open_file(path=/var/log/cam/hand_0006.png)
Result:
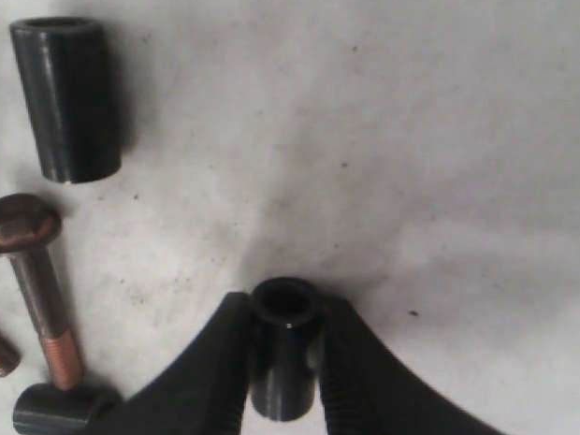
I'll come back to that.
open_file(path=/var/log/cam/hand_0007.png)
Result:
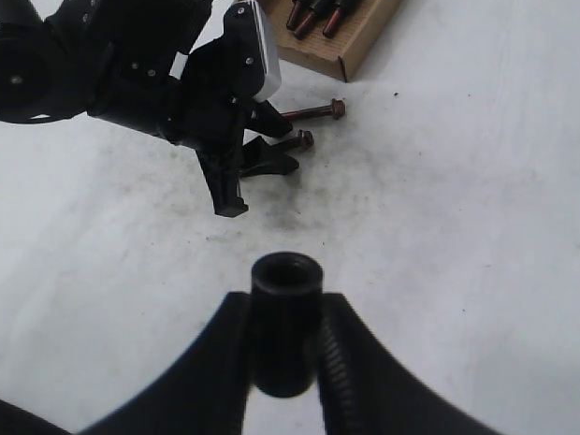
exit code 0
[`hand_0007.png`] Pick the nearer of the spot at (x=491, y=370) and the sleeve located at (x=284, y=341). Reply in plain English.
Between the spot at (x=491, y=370) and the sleeve located at (x=284, y=341), the one closer to the camera is the sleeve located at (x=284, y=341).
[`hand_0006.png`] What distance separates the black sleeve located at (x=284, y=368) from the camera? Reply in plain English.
Seen from the camera, the black sleeve located at (x=284, y=368) lies at a depth of 111 millimetres.
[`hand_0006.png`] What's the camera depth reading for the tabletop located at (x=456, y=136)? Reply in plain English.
The depth of the tabletop located at (x=456, y=136) is 94 millimetres.
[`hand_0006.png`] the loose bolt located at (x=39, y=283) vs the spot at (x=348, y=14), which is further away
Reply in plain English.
Looking at the loose bolt located at (x=39, y=283) and the spot at (x=348, y=14), the one further back is the loose bolt located at (x=39, y=283).
